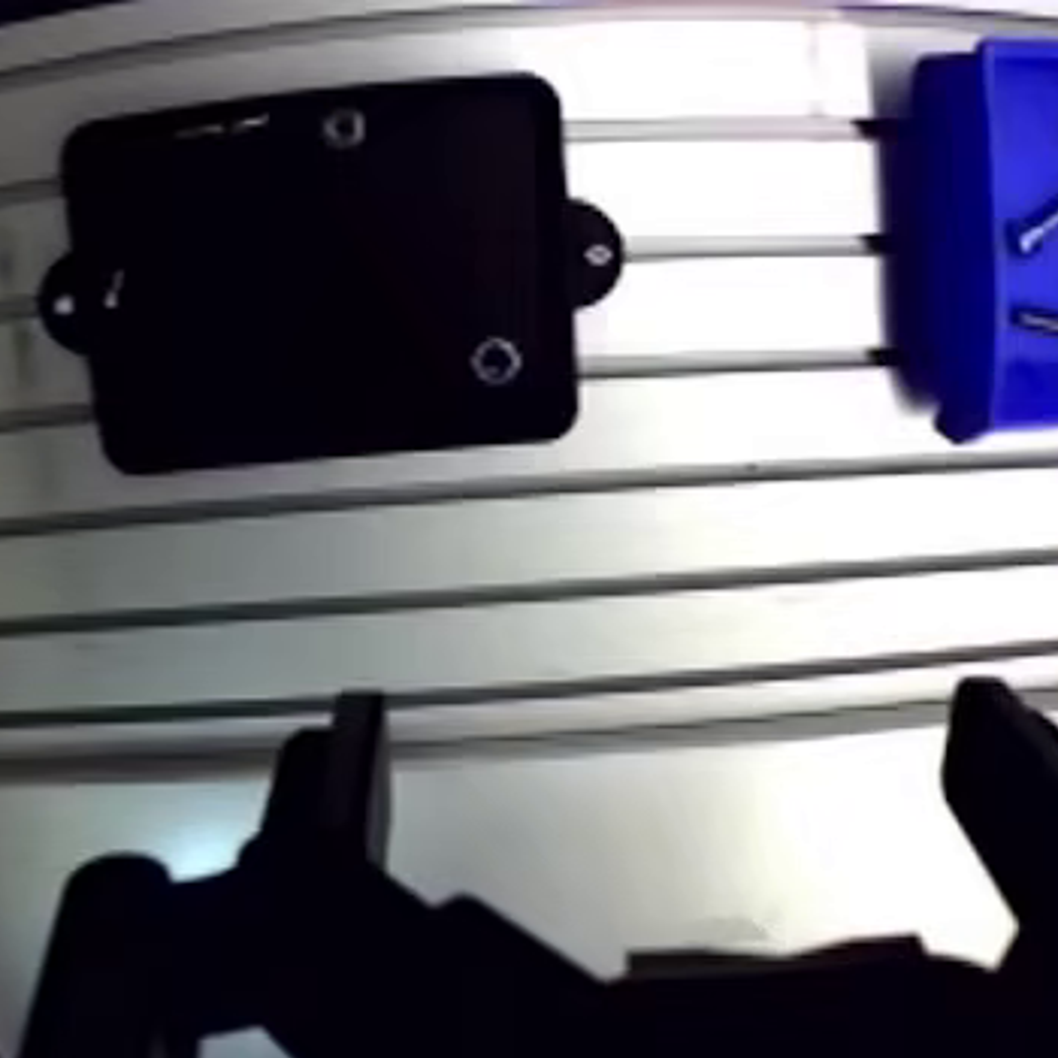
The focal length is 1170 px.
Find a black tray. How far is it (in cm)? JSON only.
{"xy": [300, 300], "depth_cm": 45.8}
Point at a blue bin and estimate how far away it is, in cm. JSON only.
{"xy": [956, 255], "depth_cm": 42.2}
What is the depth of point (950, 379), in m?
0.447
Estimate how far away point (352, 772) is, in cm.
14.1
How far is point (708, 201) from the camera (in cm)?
45.2
